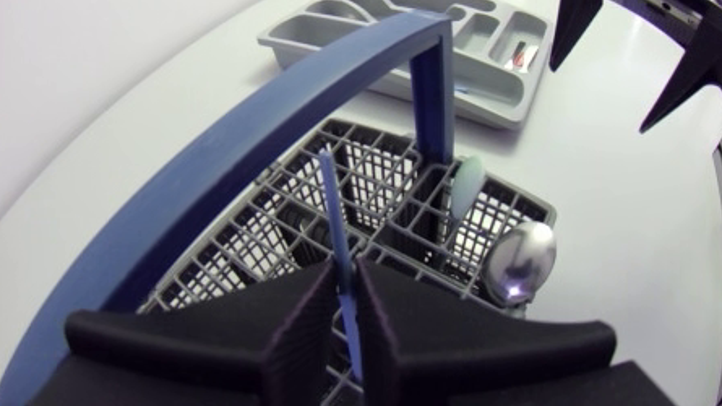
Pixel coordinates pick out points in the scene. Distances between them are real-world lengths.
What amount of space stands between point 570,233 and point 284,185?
24.9 centimetres

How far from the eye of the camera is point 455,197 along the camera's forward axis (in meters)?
0.165

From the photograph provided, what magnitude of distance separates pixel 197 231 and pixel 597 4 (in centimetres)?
26.5

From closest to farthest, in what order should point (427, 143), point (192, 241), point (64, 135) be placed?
point (192, 241)
point (427, 143)
point (64, 135)

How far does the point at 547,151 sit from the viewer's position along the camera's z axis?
351 mm

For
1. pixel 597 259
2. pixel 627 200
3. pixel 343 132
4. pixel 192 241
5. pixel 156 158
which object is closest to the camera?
pixel 192 241

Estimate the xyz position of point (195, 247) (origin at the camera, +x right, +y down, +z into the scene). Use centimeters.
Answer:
(-8.6, 2.5, 17.8)

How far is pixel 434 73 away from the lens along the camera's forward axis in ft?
0.477

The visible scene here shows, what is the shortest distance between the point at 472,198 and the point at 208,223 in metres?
0.124

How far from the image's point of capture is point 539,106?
395 mm

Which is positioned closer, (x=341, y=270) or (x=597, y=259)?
(x=341, y=270)

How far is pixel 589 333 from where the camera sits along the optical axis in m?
0.040

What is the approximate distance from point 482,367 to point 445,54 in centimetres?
12.7

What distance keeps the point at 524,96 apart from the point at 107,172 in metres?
0.522

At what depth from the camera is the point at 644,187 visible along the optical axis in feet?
1.005

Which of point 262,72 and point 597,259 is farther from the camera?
point 262,72

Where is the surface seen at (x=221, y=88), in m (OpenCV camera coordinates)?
(-0.202, -0.163, 0.486)

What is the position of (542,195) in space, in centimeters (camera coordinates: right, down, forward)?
(17.2, -0.4, 31.9)

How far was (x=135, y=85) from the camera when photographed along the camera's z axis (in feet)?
1.813

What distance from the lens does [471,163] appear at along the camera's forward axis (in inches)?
6.37

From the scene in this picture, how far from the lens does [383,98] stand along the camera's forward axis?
429mm

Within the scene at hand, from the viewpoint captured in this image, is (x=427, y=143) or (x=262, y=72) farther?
(x=262, y=72)

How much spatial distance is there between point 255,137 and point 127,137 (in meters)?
0.487
